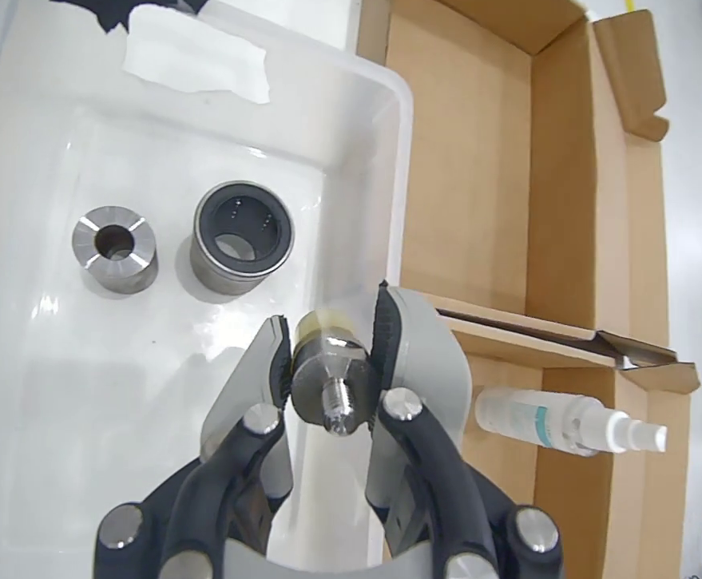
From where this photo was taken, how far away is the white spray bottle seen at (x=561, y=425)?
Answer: approx. 24.7 cm
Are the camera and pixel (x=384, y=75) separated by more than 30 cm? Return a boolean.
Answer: false
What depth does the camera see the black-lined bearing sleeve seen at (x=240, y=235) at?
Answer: approx. 25.1 cm
